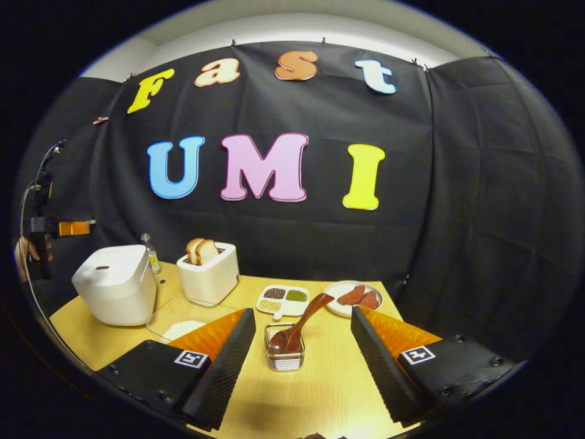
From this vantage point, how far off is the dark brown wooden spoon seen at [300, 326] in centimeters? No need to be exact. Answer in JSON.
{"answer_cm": 31}
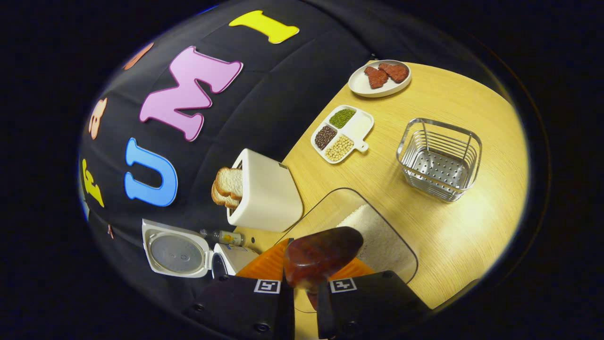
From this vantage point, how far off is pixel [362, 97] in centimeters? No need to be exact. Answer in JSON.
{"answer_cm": 34}
